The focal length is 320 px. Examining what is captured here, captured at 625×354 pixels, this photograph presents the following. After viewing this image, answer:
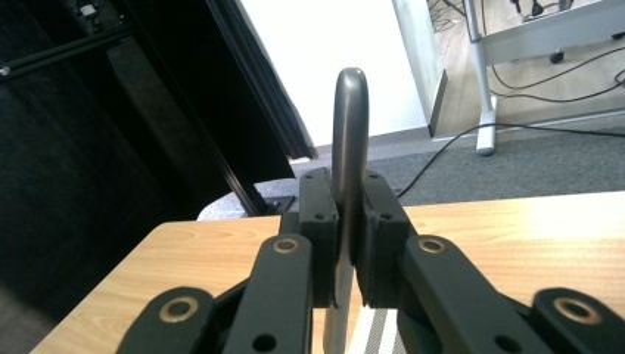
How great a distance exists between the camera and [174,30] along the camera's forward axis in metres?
1.278

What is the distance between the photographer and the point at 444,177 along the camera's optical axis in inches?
53.61

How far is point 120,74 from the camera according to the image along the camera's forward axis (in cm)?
131.7

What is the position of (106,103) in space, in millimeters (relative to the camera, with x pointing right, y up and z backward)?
(-814, 288, -1263)

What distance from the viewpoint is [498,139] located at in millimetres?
1415

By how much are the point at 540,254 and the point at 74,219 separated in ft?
4.480

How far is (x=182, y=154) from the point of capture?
152.4cm

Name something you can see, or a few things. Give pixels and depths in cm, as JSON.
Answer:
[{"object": "knife", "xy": [348, 148], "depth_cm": 8.3}]

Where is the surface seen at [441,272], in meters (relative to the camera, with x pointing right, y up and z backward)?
(0.025, -0.019, -0.063)

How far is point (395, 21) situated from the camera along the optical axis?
144.2cm

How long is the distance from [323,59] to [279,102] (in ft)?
1.276

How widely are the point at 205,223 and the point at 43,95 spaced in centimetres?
96.3

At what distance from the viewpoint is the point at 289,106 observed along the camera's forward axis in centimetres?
193.3

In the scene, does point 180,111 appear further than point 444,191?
Yes

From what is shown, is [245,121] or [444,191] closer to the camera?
[444,191]

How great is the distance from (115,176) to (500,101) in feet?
6.028

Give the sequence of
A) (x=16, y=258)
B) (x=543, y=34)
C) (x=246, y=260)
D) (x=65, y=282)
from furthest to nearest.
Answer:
1. (x=543, y=34)
2. (x=65, y=282)
3. (x=16, y=258)
4. (x=246, y=260)

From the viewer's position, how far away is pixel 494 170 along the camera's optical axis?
126.8 centimetres
